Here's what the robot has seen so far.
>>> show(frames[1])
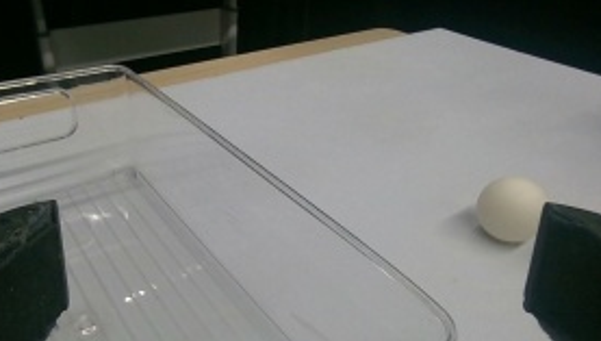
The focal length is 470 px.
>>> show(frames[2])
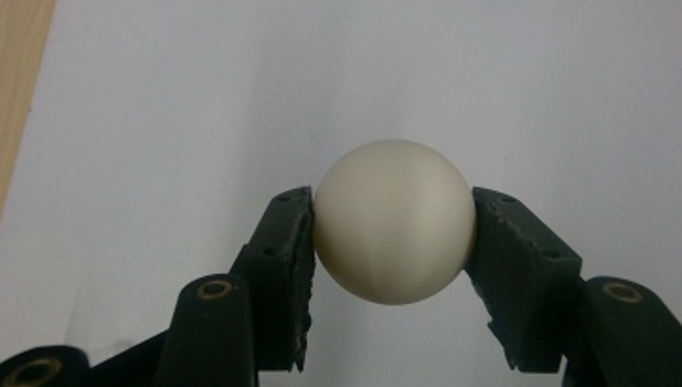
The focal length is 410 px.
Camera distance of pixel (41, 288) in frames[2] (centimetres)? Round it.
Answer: 32
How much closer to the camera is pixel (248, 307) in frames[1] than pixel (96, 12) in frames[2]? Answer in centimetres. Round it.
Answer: 10
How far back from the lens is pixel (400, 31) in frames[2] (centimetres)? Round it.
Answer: 28
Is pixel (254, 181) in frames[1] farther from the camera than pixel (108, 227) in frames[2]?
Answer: No
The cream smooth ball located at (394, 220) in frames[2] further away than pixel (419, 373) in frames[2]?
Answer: No
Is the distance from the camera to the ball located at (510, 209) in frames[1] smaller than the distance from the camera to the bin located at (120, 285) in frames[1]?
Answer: No
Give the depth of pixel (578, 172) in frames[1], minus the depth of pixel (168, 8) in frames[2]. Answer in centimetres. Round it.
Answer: 7
